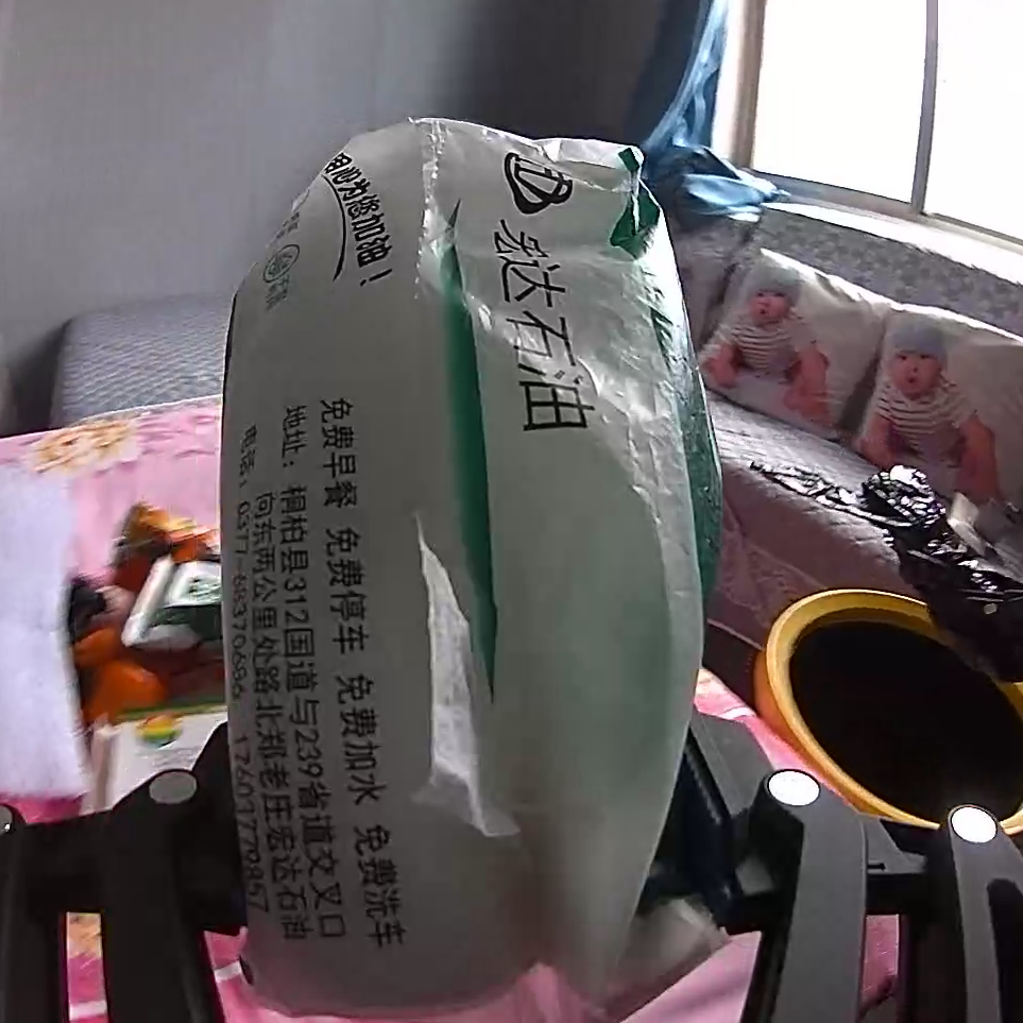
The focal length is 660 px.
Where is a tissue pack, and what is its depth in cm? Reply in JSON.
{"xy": [466, 568], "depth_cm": 7.3}
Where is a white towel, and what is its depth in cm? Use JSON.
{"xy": [15, 643], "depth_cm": 22.5}
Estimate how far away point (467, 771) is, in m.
0.068
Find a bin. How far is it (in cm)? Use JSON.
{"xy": [780, 653], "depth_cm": 43.5}
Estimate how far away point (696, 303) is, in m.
1.676
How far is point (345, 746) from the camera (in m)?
0.068
